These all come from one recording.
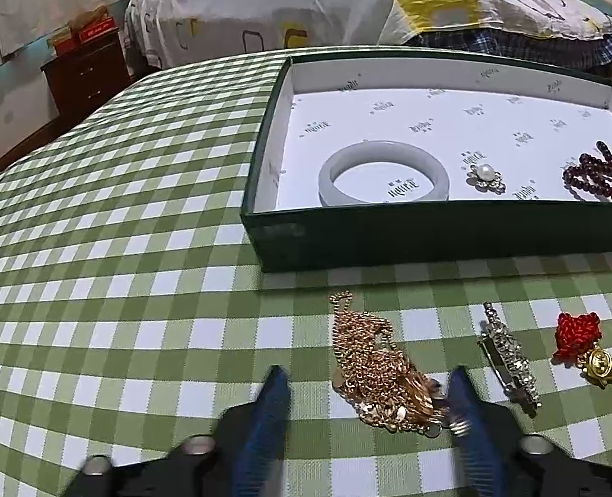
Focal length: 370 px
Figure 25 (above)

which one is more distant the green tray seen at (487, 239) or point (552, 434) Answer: the green tray seen at (487, 239)
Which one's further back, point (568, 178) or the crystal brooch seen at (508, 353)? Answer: point (568, 178)
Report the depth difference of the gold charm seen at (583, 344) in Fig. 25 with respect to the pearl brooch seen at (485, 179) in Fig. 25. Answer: -7.8 centimetres
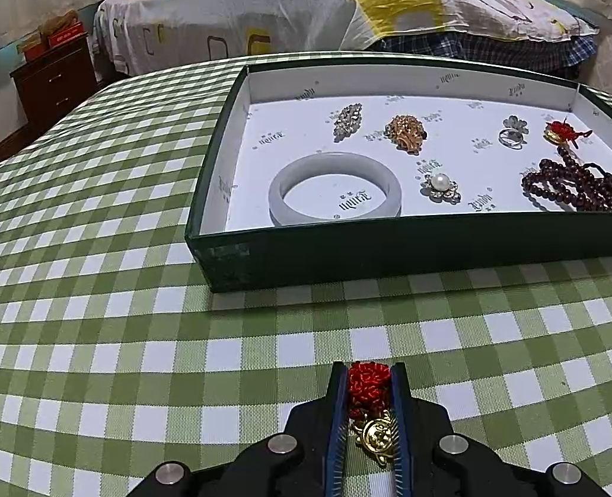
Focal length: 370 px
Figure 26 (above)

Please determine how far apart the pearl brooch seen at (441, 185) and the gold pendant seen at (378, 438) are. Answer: 14.1 centimetres
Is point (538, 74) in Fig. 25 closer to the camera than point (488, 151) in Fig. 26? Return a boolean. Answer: false
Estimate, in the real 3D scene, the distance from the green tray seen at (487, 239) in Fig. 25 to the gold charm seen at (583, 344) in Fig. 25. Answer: 6.1 centimetres
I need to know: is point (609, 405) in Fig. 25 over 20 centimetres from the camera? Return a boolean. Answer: false
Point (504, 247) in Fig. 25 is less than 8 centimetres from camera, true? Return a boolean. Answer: false
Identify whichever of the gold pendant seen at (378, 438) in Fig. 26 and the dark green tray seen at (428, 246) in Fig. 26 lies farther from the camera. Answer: the dark green tray
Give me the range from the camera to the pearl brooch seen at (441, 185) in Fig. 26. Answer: 19.3 centimetres
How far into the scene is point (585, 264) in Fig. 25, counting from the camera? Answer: 14.4 centimetres
